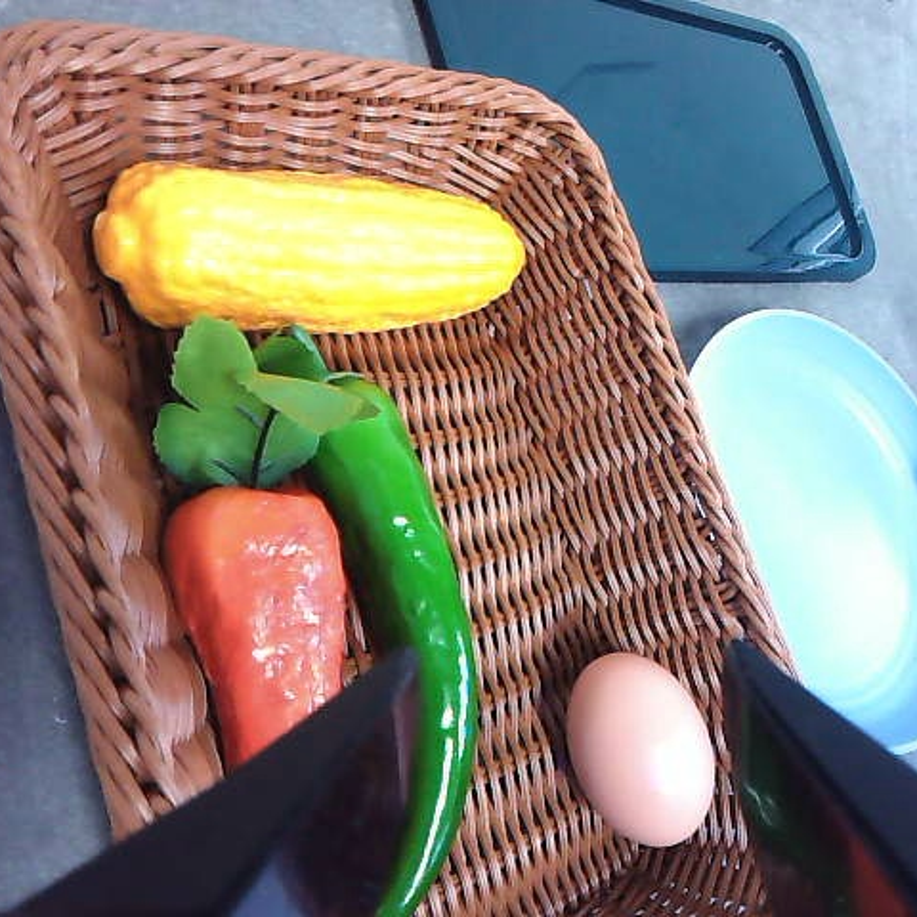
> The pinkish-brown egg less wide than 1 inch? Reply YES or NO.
NO
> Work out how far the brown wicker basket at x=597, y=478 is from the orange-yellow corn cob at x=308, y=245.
Approximately 5.0 inches.
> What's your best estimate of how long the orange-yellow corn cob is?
It's 5.2 inches long.
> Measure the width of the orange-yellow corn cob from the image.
About 1.8 inches, judging by the image.
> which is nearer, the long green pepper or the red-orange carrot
Should be the red-orange carrot.
